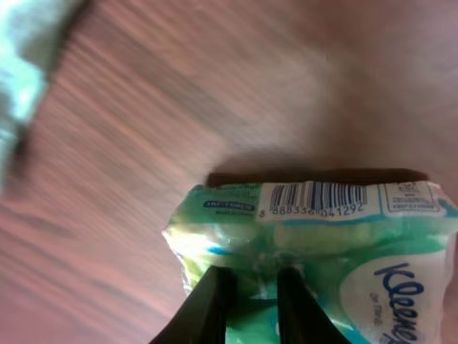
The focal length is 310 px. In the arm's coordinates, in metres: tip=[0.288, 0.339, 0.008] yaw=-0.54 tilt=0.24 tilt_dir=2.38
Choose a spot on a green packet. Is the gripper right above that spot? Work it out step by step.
Green packet: pixel (364, 237)
Spot straight below the gripper: (259, 284)
Gap right in the picture ≈ 0.028 m
Gap up in the picture ≈ 0.023 m
Picture right, in the arm's axes = (cos(yaw), sin(yaw)) = (cos(-0.54), sin(-0.54)) = (0.858, -0.514)
Picture up, in the arm's axes = (-sin(yaw), cos(yaw)) = (0.514, 0.858)
Move = gap right × picture right + gap up × picture up = 0.028 × (0.858, -0.514) + 0.023 × (0.514, 0.858) = (0.036, 0.005) m
Goal = tip + move = (0.288, 0.339) + (0.036, 0.005) = (0.324, 0.344) m
Length of the move = √(0.036² + 0.005²) = 0.036 m
Lined up (within 0.02 m)? 0.036 ≥ 0.02, so no
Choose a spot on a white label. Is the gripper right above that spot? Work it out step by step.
White label: pixel (311, 200)
Spot straight below the gripper: (259, 284)
Gap right in the picture ≈ 0.014 m
Gap up in the picture ≈ 0.028 m
Picture right, in the arm's axes = (cos(yaw), sin(yaw)) = (cos(-0.54), sin(-0.54)) = (0.858, -0.514)
Picture up, in the arm's axes = (-sin(yaw), cos(yaw)) = (0.514, 0.858)
Move = gap right × picture right + gap up × picture up = 0.014 × (0.858, -0.514) + 0.028 × (0.514, 0.858) = (0.026, 0.017) m
Goal = tip + move = (0.288, 0.339) + (0.026, 0.017) = (0.314, 0.356) m
Length of the move = √(0.026² + 0.017²) = 0.031 m
Lined up (within 0.02 m)? 0.031 ≥ 0.02, so no
